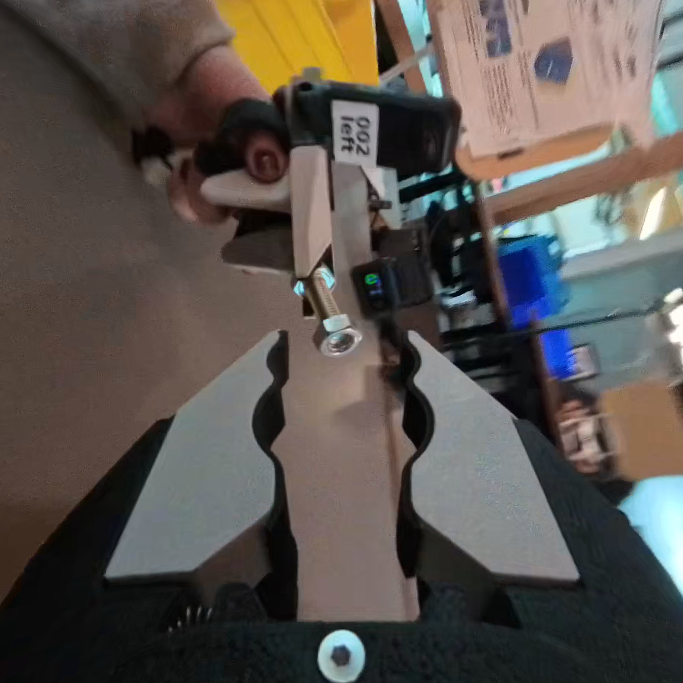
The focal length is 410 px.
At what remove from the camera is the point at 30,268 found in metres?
0.202

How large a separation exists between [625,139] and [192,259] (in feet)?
17.632

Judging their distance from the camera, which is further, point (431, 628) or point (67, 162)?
point (67, 162)

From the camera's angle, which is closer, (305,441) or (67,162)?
(67,162)

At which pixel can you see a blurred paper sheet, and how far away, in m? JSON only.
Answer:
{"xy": [545, 34], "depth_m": 0.656}

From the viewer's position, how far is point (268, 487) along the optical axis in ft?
0.248

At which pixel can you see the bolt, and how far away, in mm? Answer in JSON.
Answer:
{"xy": [325, 292], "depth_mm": 171}

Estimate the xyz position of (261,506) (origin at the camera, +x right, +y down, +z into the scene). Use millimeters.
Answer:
(-14, 30, 72)

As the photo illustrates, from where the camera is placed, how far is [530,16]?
661mm

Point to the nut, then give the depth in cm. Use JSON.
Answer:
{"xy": [335, 337], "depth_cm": 15.7}

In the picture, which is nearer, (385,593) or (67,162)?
(67,162)

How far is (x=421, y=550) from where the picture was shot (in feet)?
0.226

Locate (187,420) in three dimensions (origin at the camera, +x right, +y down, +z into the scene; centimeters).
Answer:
(-3.5, 1.9, 9.3)

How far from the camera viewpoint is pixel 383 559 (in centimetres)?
45.5

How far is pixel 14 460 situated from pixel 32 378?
0.037 m

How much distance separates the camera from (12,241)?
0.648 feet

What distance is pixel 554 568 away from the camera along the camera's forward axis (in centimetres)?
6.1

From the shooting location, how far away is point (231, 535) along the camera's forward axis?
6.6 cm

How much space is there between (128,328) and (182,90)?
134mm

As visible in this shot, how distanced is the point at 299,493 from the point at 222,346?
0.470 feet
